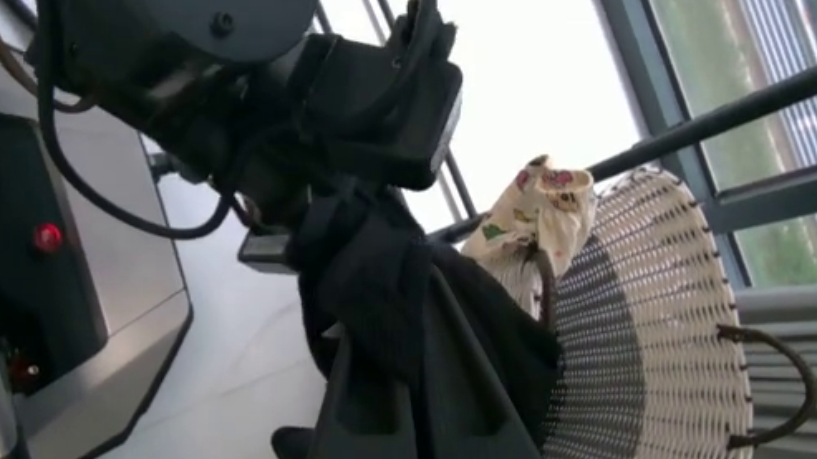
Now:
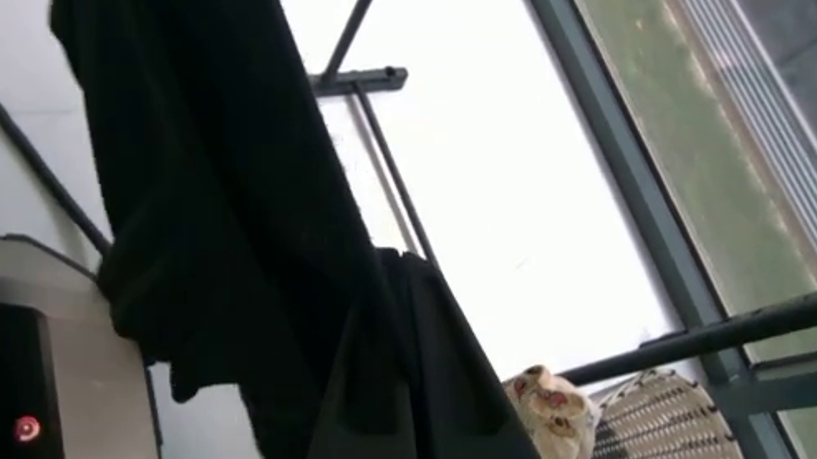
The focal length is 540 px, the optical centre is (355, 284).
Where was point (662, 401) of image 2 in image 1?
[646, 203]
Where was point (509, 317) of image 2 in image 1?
[494, 147]
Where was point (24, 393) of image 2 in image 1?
[36, 203]
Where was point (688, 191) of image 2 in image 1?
[674, 15]
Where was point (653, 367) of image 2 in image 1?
[644, 162]
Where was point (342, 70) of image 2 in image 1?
out of view
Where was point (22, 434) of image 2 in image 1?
[45, 241]
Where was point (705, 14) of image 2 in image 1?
out of view
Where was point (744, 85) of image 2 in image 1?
out of view
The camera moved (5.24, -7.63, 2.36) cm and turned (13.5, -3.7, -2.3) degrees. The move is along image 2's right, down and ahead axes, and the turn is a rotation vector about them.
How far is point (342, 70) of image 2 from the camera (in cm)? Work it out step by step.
Match in image 1: out of view, so can't triangulate
Depth by eye ≈ 120.0 cm
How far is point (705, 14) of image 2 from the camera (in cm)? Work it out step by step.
Match in image 1: out of view, so can't triangulate
Depth by eye ≈ 121.7 cm
